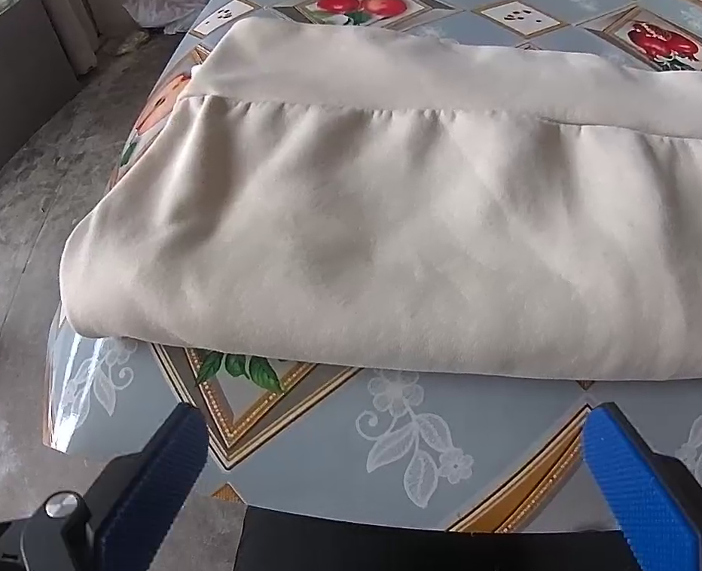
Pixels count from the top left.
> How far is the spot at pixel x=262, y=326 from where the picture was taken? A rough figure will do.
About 17 centimetres.
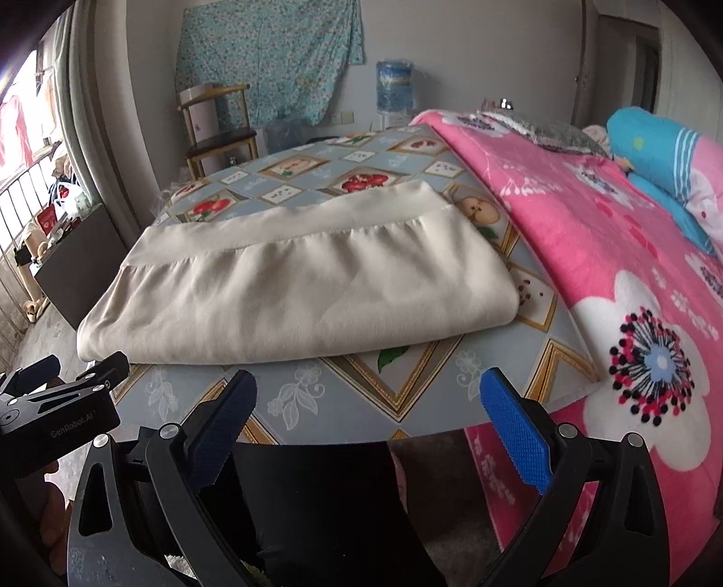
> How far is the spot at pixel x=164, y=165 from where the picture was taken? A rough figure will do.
About 125 centimetres.
